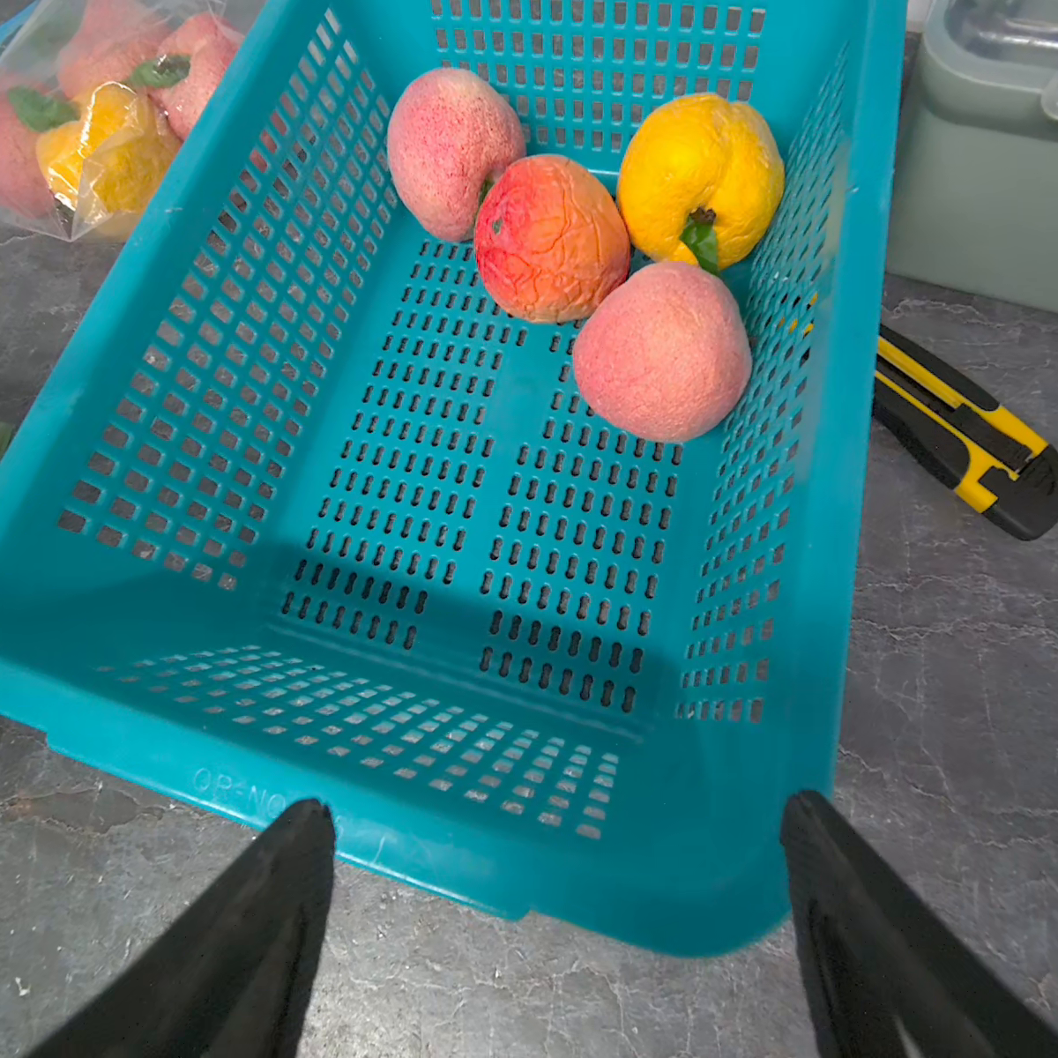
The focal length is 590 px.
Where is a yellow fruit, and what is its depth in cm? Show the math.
Location: (704, 167)
Edge pixels: (622, 165), (780, 195)
Apparent span = √((780 - 622)² + (195 - 165)²) = 161 px
Actual span ≈ 7.2 cm
Depth = focal length × actual span / apparent span = 590 × 7.2 / 161 = 26.4 cm
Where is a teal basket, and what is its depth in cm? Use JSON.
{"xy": [322, 563], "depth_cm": 28.3}
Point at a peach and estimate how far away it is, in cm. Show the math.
Location: (663, 365)
Edge pixels: (605, 301), (731, 409)
Apparent span = √((731 - 605)² + (409 - 301)²) = 166 px
Actual span ≈ 6.5 cm
Depth = focal length × actual span / apparent span = 590 × 6.5 / 166 = 23.1 cm
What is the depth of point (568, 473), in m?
0.284
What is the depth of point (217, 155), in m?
0.240
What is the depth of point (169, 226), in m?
0.227
